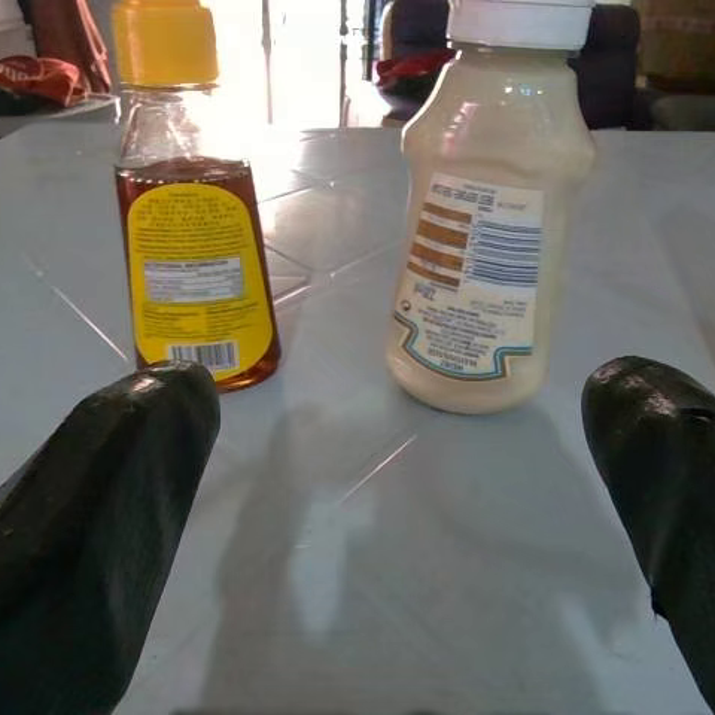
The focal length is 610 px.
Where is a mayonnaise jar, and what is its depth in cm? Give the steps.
Position in the image: (484, 225)
Endpoints: (409, 199), (571, 210)
Span in pixels = sqrt((571 - 409)^2 + (210 - 199)^2) = 162 px
True span ≈ 5.1 cm
Depth = focal length * true span / span in pixels = 610 * 5.1 / 162 = 19.2 cm
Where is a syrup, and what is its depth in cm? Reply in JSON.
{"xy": [192, 253], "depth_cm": 20.4}
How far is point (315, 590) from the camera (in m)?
0.166
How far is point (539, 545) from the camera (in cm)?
18.2
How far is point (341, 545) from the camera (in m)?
0.179
